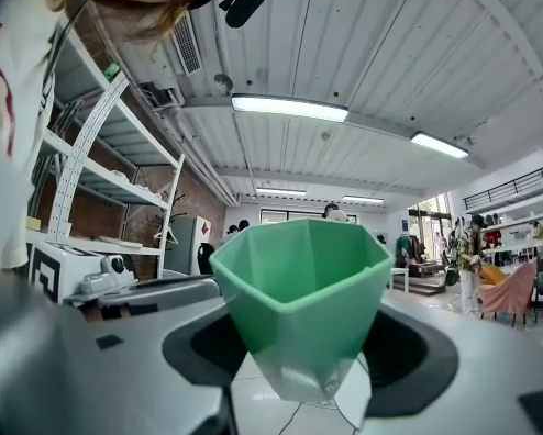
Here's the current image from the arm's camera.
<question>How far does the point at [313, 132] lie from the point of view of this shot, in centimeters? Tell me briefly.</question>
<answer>It's 238 cm away.</answer>
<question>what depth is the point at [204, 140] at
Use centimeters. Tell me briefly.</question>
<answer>I'd say 287 cm.</answer>
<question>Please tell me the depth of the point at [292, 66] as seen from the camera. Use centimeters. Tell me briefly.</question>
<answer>139 cm from the camera.</answer>
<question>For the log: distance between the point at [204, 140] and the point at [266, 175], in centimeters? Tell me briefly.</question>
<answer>Just about 154 cm.</answer>
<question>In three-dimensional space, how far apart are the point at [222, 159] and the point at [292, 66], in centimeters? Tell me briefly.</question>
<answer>Estimated: 252 cm.</answer>
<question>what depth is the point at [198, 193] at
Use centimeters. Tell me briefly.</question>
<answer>That's 361 cm.</answer>
